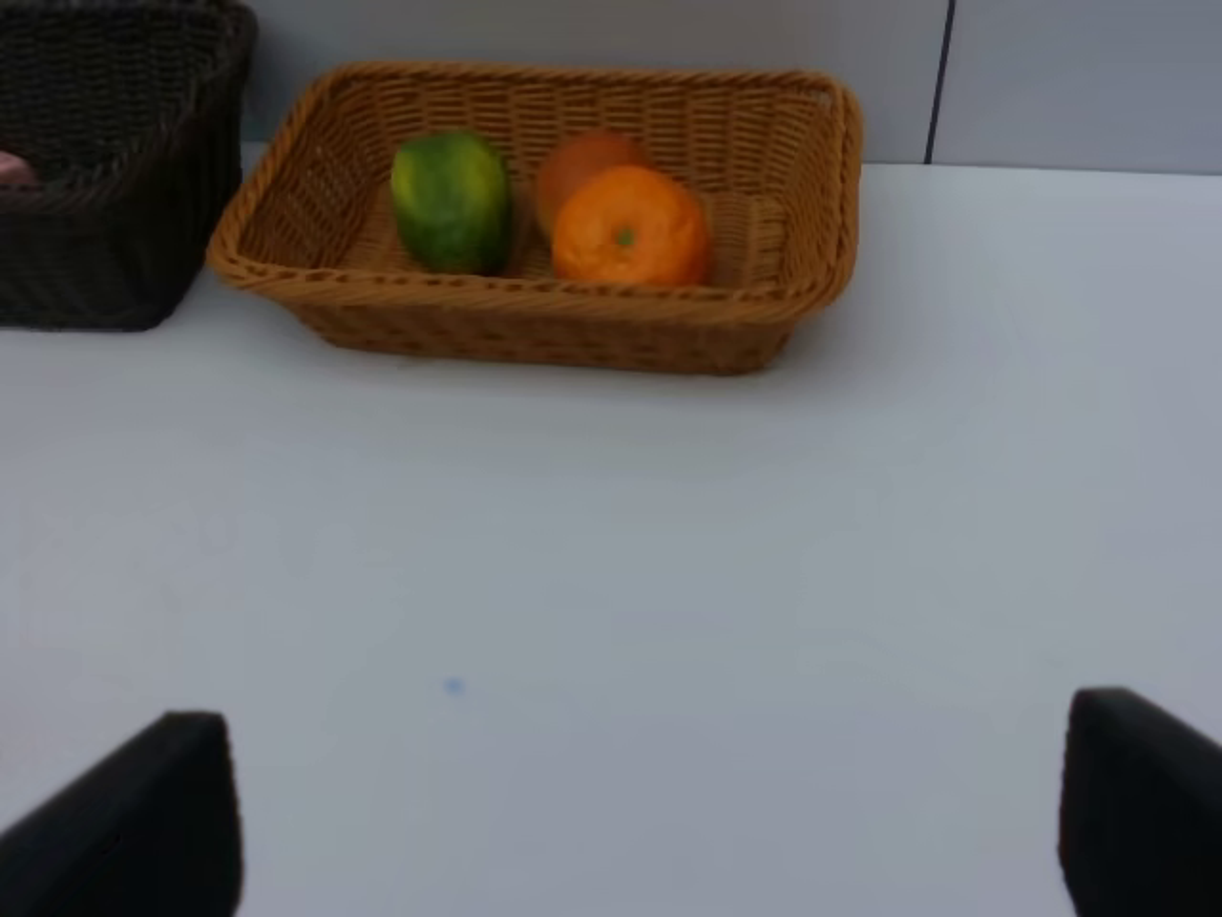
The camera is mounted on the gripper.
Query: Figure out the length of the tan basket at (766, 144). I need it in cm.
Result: 29.5 centimeters
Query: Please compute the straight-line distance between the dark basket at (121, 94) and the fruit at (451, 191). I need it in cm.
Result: 26.0 centimeters
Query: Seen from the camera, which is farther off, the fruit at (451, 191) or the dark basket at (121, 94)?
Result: The dark basket
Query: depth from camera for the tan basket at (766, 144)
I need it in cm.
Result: 62.4 centimeters
